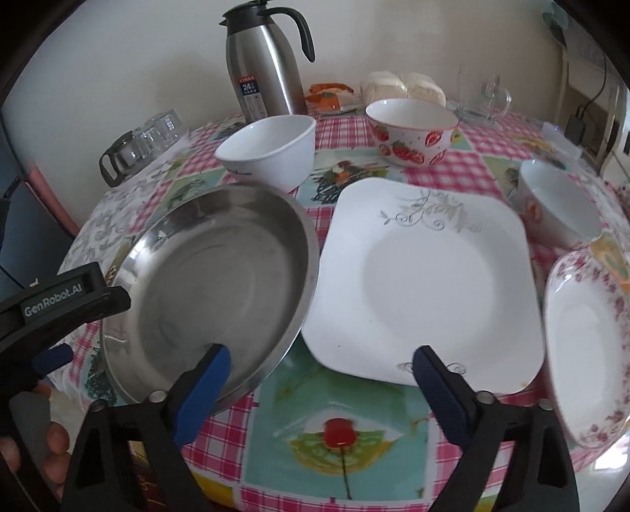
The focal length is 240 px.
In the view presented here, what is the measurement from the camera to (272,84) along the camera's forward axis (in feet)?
1.044

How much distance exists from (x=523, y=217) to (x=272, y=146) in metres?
0.323

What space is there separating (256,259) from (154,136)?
0.500 metres

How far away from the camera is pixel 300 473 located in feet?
0.375

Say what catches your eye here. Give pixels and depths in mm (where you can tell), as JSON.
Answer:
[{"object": "floral plate", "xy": [591, 355]}, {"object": "thermos", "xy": [264, 63]}, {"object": "table", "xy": [354, 445], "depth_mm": 121}, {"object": "strawberry bowl", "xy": [412, 132], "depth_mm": 199}, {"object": "white square plate", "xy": [425, 283], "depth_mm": 169}, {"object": "steel plate", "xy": [221, 283], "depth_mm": 209}]

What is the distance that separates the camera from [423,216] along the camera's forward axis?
199mm

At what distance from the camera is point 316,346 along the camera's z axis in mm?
134

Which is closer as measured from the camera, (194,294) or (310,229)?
(310,229)

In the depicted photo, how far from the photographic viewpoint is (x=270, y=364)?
129 mm

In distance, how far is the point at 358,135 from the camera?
0.315 metres

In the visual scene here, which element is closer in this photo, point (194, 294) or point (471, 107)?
point (194, 294)

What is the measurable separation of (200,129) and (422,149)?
577mm

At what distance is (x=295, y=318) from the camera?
142 millimetres

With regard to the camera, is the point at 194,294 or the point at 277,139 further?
the point at 277,139

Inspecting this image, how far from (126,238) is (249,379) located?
1.119 ft

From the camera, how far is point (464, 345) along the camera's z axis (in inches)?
5.44

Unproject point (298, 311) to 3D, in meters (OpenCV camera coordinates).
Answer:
(-0.012, 0.020, 0.144)

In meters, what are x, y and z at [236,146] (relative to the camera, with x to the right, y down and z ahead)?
(-0.103, -0.164, 0.258)
